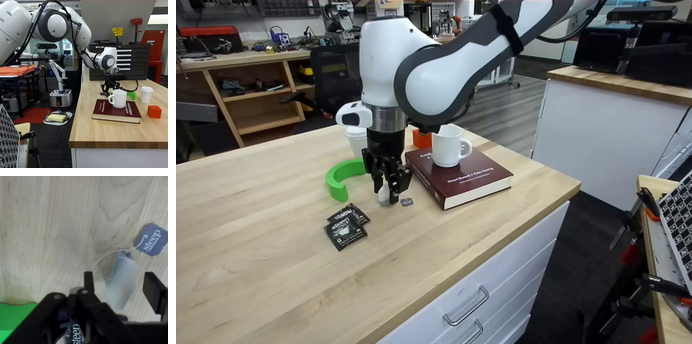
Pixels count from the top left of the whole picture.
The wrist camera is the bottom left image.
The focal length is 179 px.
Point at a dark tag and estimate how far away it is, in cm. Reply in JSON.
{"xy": [151, 239], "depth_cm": 17.1}
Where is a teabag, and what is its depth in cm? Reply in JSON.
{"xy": [123, 283], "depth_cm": 15.6}
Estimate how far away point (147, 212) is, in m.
0.16
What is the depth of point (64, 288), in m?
0.20
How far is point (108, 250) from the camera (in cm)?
17.9
